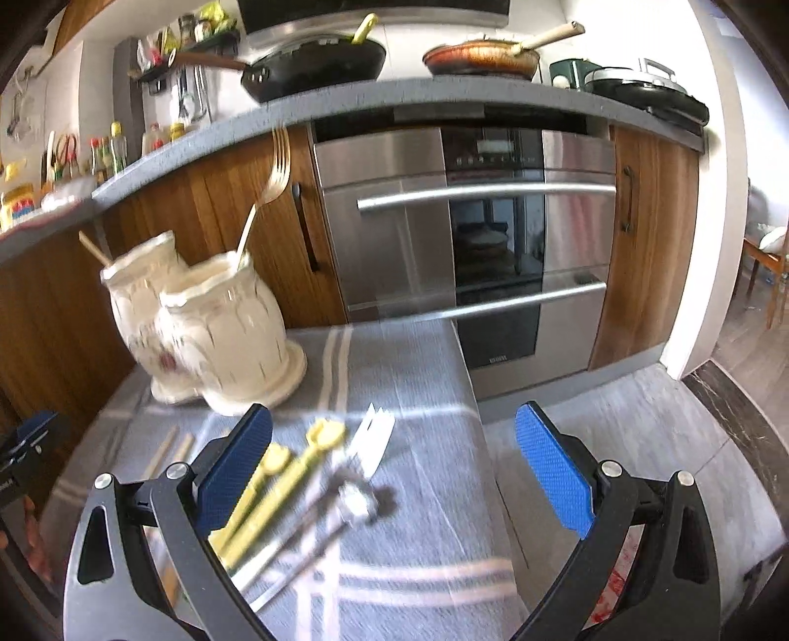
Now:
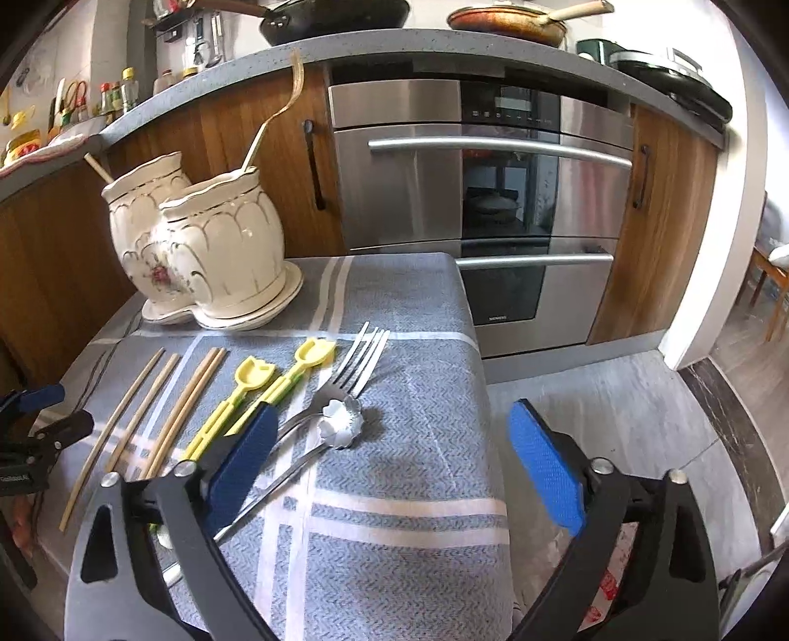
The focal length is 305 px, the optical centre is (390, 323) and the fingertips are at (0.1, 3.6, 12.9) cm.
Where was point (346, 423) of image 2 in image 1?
[362, 504]
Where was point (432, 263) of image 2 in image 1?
[430, 330]
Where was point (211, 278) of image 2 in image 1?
[218, 368]
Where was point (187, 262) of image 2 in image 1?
[193, 356]
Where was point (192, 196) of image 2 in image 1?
[192, 296]
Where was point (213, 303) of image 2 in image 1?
[222, 390]
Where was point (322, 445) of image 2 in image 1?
[342, 524]
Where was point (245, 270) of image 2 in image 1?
[250, 359]
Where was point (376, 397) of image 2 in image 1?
[387, 477]
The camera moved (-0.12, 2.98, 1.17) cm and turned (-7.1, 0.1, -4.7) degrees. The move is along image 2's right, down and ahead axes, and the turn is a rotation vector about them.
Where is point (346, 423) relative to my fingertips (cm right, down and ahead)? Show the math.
Same point in image 1: (362, 504)
Lens distortion: too large to triangulate
Estimated depth ≈ 14.6 cm
Right of the camera ≈ -2.2 cm
Down from the camera ≈ 5.0 cm
Offset = (right, down, depth) - fingertips = (-2.2, 5.0, 14.6) - (0.1, 3.6, 12.9) = (-2.3, 1.4, 1.7) cm
Would closing now pinch that exact spot? maybe
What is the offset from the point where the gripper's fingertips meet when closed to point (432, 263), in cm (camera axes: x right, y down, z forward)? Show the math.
Same point in image 1: (430, 330)
Lens distortion: small
Corrected for the turn = (430, 330) rotated by (7.1, -0.1, 4.7) degrees = (430, 295)
Parallax in y = 295 - 263 = 32 px
Pixels from centre = 295 - 323 = -28 px
Depth = (focal length * move down - pixels from centre * move ahead) / parallax = (305 * 2.98 - (-28) * 1.17) / 32 = (908.9 - (-32.76)) / 32 = 941.66 / 32 = 29.4 cm
Right of the camera = (x - centre x) * depth / focal length = (432 - 390) * 29.4 / 305 = 4.0 cm
Down from the camera = (y - centre y) * depth / focal length = (263 - 323) * 29.4 / 305 = -5.8 cm
Offset = (right, down, depth) - fingertips = (4.0, -5.8, 29.4) - (0.1, 3.6, 12.9) = (3.9, -9.4, 16.5) cm
Would closing now pinch that exact spot? no
